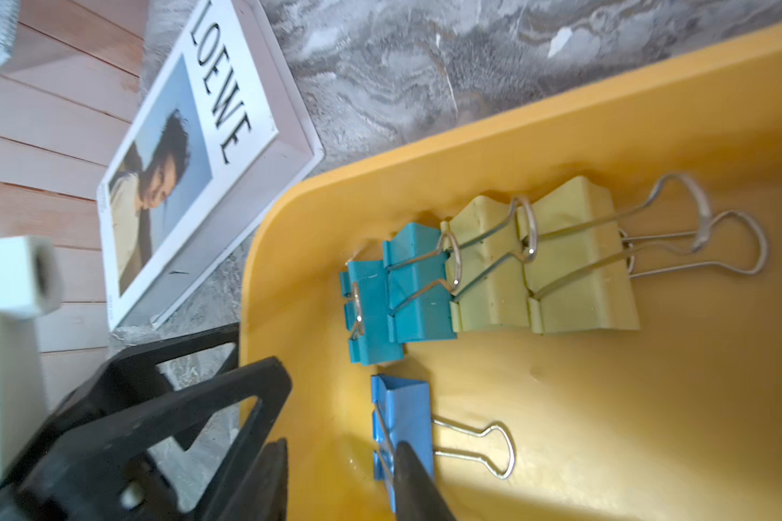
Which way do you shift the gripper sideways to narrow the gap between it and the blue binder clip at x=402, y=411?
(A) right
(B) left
(A) right

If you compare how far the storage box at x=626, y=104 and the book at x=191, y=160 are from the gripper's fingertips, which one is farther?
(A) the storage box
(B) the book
(B) the book

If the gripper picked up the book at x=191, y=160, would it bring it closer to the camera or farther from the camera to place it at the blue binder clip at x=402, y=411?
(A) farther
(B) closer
(B) closer

